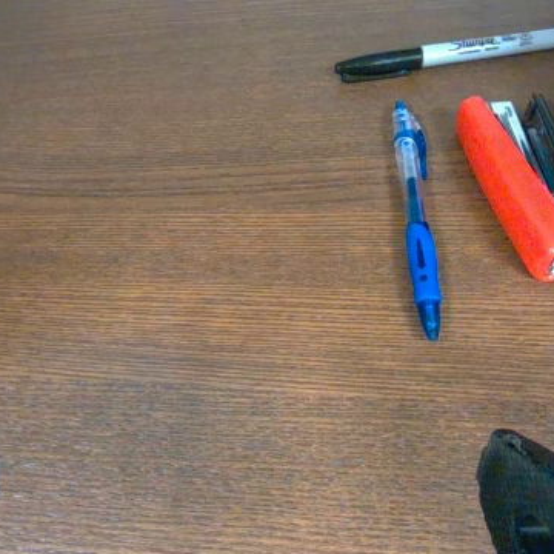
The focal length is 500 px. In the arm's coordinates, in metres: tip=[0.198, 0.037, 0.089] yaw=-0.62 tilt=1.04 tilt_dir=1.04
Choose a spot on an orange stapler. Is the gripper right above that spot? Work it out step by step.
Orange stapler: pixel (540, 230)
Spot straight below the gripper: (284, 525)
Offset right in the image ≈ 0.113 m
Offset up in the image ≈ 0.105 m
Image right, in the arm's axes = (cos(yaw), sin(yaw)) = (cos(-0.62), sin(-0.62)) = (0.814, -0.581)
Image up, in the arm's axes = (-sin(yaw), cos(yaw)) = (0.581, 0.814)
Move = offset right · image right + offset up · image up = 0.113 · (0.814, -0.581) + 0.105 · (0.581, 0.814) = (0.153, 0.020) m
Goal = tip + move = (0.198, 0.037) + (0.153, 0.020) = (0.351, 0.057) m
Distance to move = √(0.153² + 0.020²) = 0.154 m
Lined up (within 0.02 m)? 0.154 ≥ 0.02, so no
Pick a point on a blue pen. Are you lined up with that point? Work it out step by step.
Blue pen: pixel (411, 139)
Spot straight below the gripper: (284, 525)
Offset right in the image ≈ 0.074 m
Offset up in the image ≈ 0.178 m
Image right, in the arm's axes = (cos(yaw), sin(yaw)) = (cos(-0.62), sin(-0.62)) = (0.814, -0.581)
Image up, in the arm's axes = (-sin(yaw), cos(yaw)) = (0.581, 0.814)
Move = offset right · image right + offset up · image up = 0.074 · (0.814, -0.581) + 0.178 · (0.581, 0.814) = (0.164, 0.102) m
Goal = tip + move = (0.198, 0.037) + (0.164, 0.102) = (0.362, 0.139) m
Distance to move = √(0.164² + 0.102²) = 0.193 m
Lined up (within 0.02 m)? 0.193 ≥ 0.02, so no
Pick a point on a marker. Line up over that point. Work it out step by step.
Marker: pixel (387, 63)
Spot straight below the gripper: (284, 525)
Offset right in the image ≈ 0.072 m
Offset up in the image ≈ 0.245 m
Image right, in the arm's axes = (cos(yaw), sin(yaw)) = (cos(-0.62), sin(-0.62)) = (0.814, -0.581)
Image up, in the arm's axes = (-sin(yaw), cos(yaw)) = (0.581, 0.814)
Move = offset right · image right + offset up · image up = 0.072 · (0.814, -0.581) + 0.245 · (0.581, 0.814) = (0.201, 0.158) m
Goal = tip + move = (0.198, 0.037) + (0.201, 0.158) = (0.399, 0.195) m
Distance to move = √(0.201² + 0.158²) = 0.256 m
Lined up before moving (within 0.02 m)? 0.256 ≥ 0.02, so no
